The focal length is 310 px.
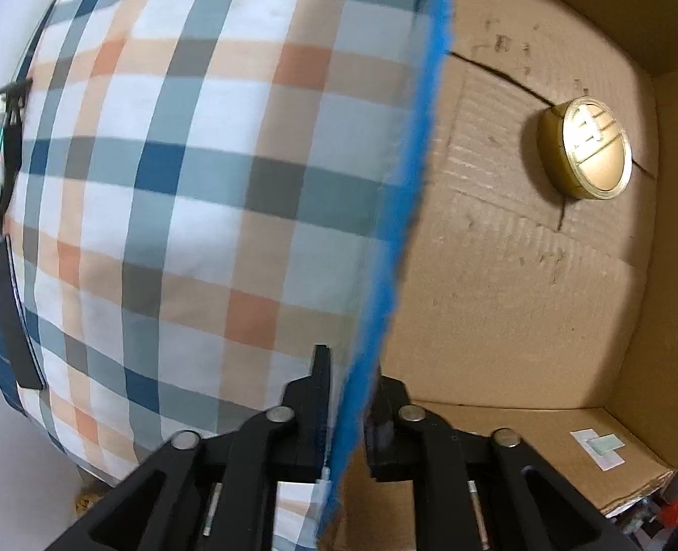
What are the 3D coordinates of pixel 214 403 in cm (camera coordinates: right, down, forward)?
(-8.1, 8.4, 18.0)

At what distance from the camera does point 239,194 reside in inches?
6.25

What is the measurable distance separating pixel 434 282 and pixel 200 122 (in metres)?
0.16

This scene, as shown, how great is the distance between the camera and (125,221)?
0.16m

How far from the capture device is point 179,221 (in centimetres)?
16.0

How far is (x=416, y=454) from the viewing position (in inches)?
2.67

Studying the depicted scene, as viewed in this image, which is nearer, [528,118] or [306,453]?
[306,453]

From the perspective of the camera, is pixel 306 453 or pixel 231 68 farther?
pixel 231 68

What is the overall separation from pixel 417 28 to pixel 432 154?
0.09 metres

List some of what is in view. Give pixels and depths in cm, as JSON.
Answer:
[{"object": "round gold tin", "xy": [589, 156], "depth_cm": 12.6}, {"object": "cardboard box", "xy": [516, 293], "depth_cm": 16.3}]

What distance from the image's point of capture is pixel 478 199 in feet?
0.51

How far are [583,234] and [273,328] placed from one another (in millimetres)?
210

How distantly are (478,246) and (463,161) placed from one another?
0.05 meters

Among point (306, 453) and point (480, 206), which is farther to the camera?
point (480, 206)

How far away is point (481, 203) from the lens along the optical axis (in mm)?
155

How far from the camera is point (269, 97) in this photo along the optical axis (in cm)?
15.0

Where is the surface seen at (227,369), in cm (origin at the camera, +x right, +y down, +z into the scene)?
(-6.8, 5.8, 17.6)

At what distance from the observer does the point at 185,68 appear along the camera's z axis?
14.2cm
